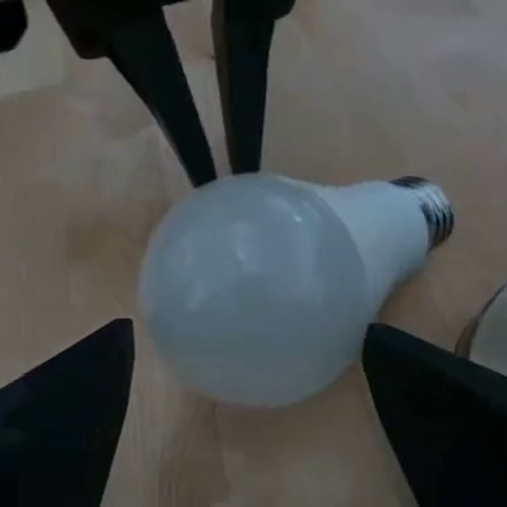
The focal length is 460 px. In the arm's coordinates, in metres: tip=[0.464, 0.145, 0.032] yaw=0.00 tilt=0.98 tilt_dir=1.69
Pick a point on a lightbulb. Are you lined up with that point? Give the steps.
Lightbulb: at (264, 280)
Going straight down, the gripper lands at: (246, 333)
Gap right in the image ≈ 0.005 m
Gap up in the image ≈ 0.004 m
Image right, in the arm's axes = (cos(yaw), sin(yaw)) = (cos(0.00), sin(0.00)) = (1.000, 0.000)
Image up, in the arm's axes = (-sin(yaw), cos(yaw)) = (0.000, 1.000)
Move = gap right × image right + gap up × image up = 0.005 × (1.000, 0.000) + 0.004 × (0.000, 1.000) = (0.005, 0.004) m
Target = tip + move = (0.464, 0.145) + (0.005, 0.004) = (0.469, 0.149) m
Length of the move = √(0.005² + 0.004²) = 0.006 m
Lined up (within 0.02 m)? 0.006 < 0.02, so yes
